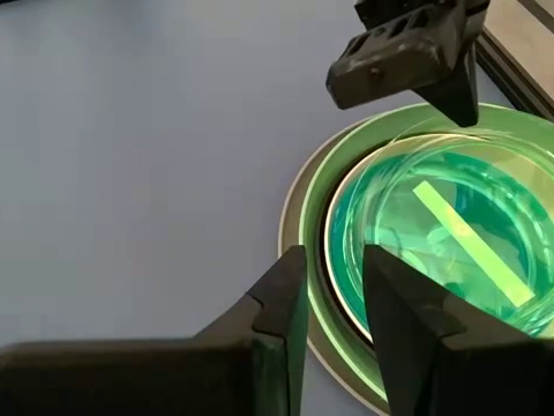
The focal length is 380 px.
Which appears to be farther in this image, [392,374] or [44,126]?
[44,126]

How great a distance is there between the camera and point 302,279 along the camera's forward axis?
0.084m

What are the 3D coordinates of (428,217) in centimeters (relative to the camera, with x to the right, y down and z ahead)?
(11.9, 0.8, 28.8)

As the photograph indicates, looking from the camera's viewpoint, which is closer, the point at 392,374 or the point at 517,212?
the point at 392,374

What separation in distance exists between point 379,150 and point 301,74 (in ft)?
0.509

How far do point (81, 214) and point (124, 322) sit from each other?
11.3cm

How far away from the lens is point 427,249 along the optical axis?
275 millimetres

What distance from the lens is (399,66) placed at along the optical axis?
16.2 cm

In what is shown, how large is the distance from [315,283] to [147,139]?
22.8cm

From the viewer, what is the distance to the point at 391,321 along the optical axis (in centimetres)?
7.9

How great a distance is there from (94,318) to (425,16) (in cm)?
30.1

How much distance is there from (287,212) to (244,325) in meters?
0.251

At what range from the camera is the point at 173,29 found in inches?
18.39

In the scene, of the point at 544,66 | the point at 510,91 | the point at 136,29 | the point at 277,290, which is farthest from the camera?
the point at 544,66

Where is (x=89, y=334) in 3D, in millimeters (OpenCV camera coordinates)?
(-140, 95, 287)

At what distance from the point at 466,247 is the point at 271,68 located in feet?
0.908

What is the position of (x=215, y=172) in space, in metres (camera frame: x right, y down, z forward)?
(-0.057, -0.033, 0.353)

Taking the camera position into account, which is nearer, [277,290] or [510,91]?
[277,290]

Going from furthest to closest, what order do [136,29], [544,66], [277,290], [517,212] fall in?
[544,66], [136,29], [517,212], [277,290]

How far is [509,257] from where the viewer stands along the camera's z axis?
0.265m

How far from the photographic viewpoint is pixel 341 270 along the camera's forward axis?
0.263 metres

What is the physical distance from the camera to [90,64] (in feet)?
1.461

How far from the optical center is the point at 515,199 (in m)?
0.276
